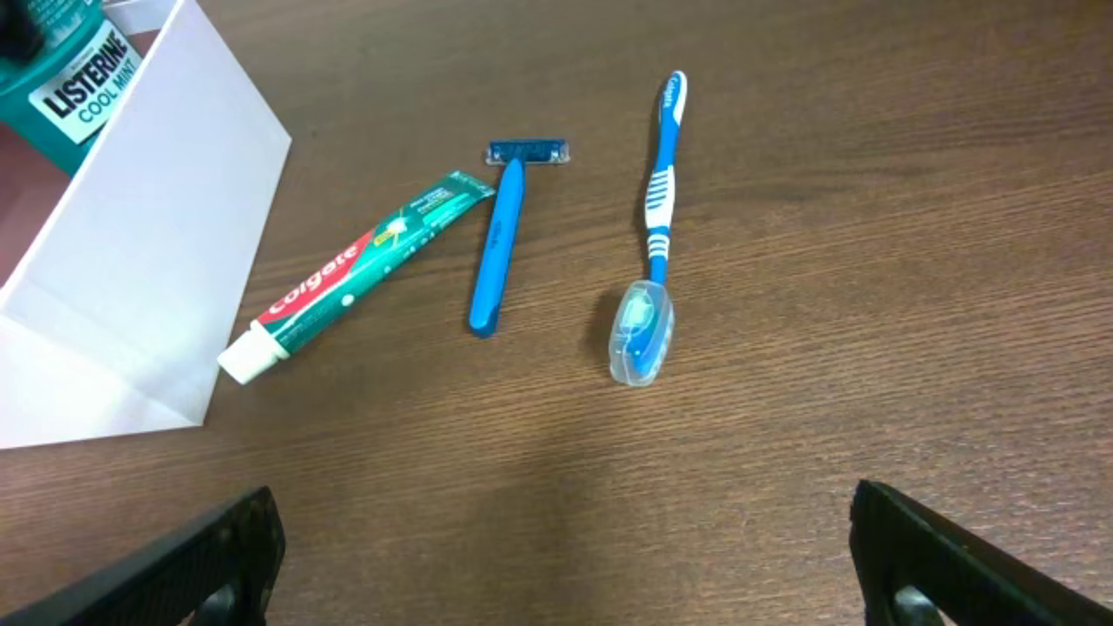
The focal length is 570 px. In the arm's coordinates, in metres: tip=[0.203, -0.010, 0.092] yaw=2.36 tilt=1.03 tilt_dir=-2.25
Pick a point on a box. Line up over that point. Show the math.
Box: at (126, 277)
Where the gripper would land: (606, 599)
Offset right in the picture ≈ -0.174 m
Offset up in the picture ≈ 0.105 m
Picture right, in the arm's axes = (cos(yaw), sin(yaw)) = (cos(2.36), sin(2.36)) = (-0.710, 0.704)
Picture up, in the arm's axes = (-sin(yaw), cos(yaw)) = (-0.704, -0.710)
Move = offset right · picture right + offset up · picture up = -0.174 · (-0.710, 0.704) + 0.105 · (-0.704, -0.710) = (0.050, -0.197) m
New position = tip + move = (0.203, -0.010) + (0.050, -0.197) = (0.253, -0.207) m
Distance to move = √(0.050² + (-0.197)²) = 0.203 m
Already lined up (within 0.02 m)? 0.203 ≥ 0.02, so no
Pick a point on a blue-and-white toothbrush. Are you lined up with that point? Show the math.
Blue-and-white toothbrush: at (639, 332)
Where the gripper would land: (606, 599)
Offset right in the picture ≈ 0.017 m
Offset up in the picture ≈ 0.085 m
Picture right, in the arm's axes = (cos(yaw), sin(yaw)) = (cos(2.36), sin(2.36)) = (-0.710, 0.704)
Picture up, in the arm's axes = (-sin(yaw), cos(yaw)) = (-0.704, -0.710)
Move = offset right · picture right + offset up · picture up = 0.017 · (-0.710, 0.704) + 0.085 · (-0.704, -0.710) = (-0.072, -0.048) m
New position = tip + move = (0.203, -0.010) + (-0.072, -0.048) = (0.131, -0.058) m
Distance to move = √((-0.072)² + (-0.048)²) = 0.087 m
Lined up (within 0.02 m)? 0.087 ≥ 0.02, so no
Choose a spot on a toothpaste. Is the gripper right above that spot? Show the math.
Toothpaste: at (306, 310)
Where the gripper would land: (606, 599)
Offset right in the picture ≈ -0.124 m
Offset up in the picture ≈ 0.112 m
Picture right, in the arm's axes = (cos(yaw), sin(yaw)) = (cos(2.36), sin(2.36)) = (-0.710, 0.704)
Picture up, in the arm's axes = (-sin(yaw), cos(yaw)) = (-0.704, -0.710)
Move = offset right · picture right + offset up · picture up = -0.124 · (-0.710, 0.704) + 0.112 · (-0.704, -0.710) = (0.009, -0.167) m
New position = tip + move = (0.203, -0.010) + (0.009, -0.167) = (0.212, -0.177) m
Distance to move = √(0.009² + (-0.167)²) = 0.167 m
Lined up (within 0.02 m)? 0.167 ≥ 0.02, so no
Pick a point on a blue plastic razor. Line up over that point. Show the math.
Blue plastic razor: at (519, 153)
Where the gripper would land: (606, 599)
Offset right in the picture ≈ -0.036 m
Offset up in the picture ≈ 0.208 m
Picture right, in the arm's axes = (cos(yaw), sin(yaw)) = (cos(2.36), sin(2.36)) = (-0.710, 0.704)
Picture up, in the arm's axes = (-sin(yaw), cos(yaw)) = (-0.704, -0.710)
Move = offset right · picture right + offset up · picture up = -0.036 · (-0.710, 0.704) + 0.208 · (-0.704, -0.710) = (-0.121, -0.173) m
New position = tip + move = (0.203, -0.010) + (-0.121, -0.173) = (0.082, -0.183) m
Distance to move = √((-0.121)² + (-0.173)²) = 0.211 m
Already lined up (within 0.02 m)? 0.211 ≥ 0.02, so no
